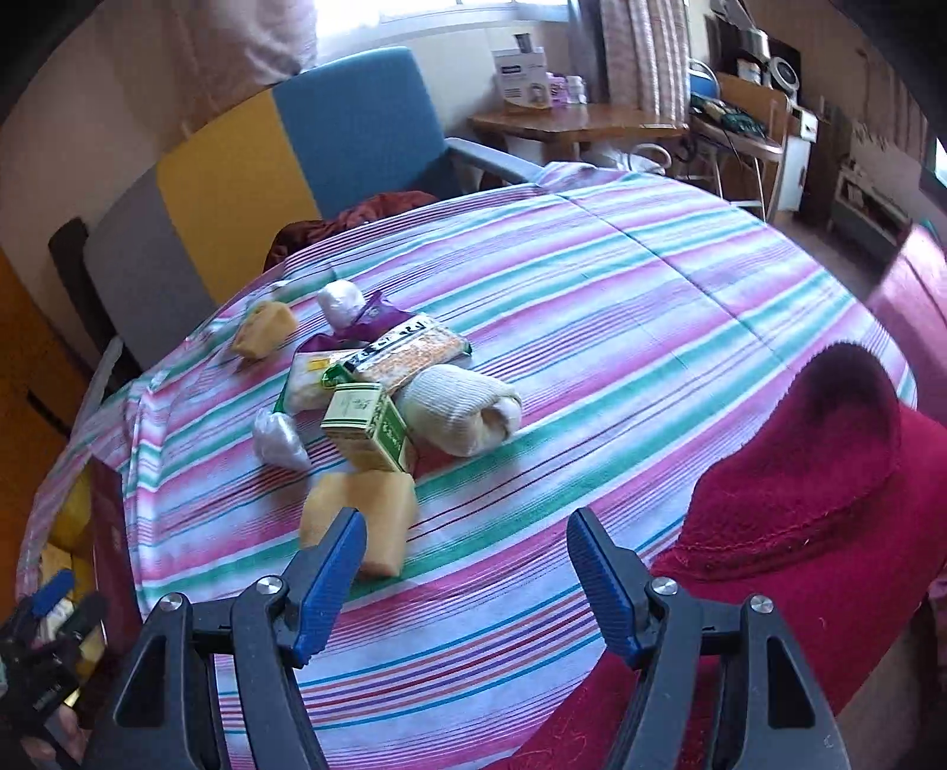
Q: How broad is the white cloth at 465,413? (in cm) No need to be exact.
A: 5cm
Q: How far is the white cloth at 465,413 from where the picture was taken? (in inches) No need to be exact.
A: 8in, roughly.
